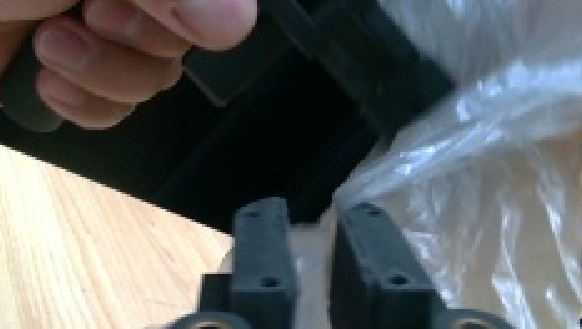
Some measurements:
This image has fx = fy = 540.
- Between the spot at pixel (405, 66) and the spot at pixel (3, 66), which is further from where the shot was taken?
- The spot at pixel (3, 66)
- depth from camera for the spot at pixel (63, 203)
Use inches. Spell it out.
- Seventeen inches
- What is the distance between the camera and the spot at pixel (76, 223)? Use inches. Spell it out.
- Sixteen inches
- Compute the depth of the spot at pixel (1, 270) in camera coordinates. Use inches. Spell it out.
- Twelve inches
